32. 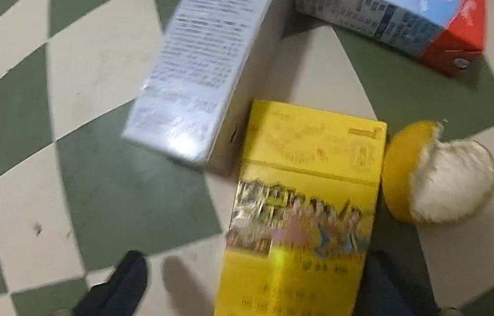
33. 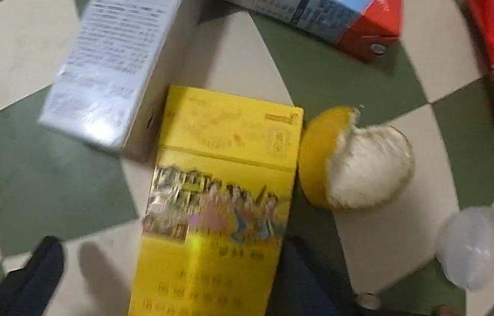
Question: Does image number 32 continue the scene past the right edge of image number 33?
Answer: no

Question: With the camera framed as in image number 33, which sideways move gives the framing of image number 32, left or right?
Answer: left

